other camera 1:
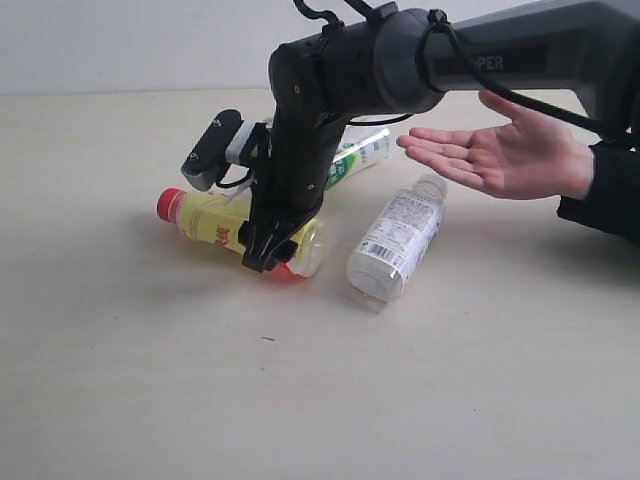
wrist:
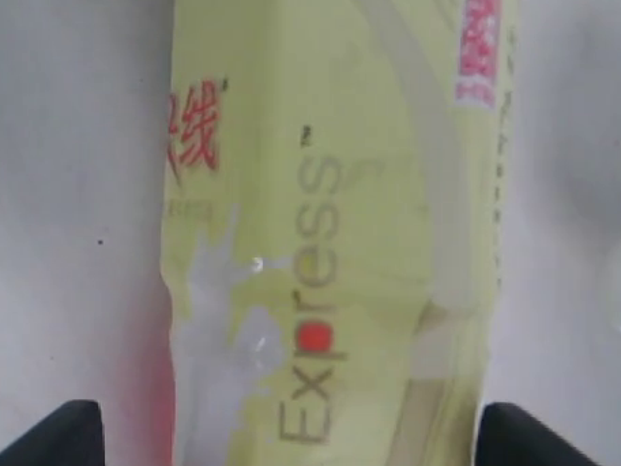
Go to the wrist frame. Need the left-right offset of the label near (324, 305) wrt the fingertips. About 0.6 cm right.
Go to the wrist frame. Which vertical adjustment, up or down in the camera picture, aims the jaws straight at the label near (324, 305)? Needs to go up.
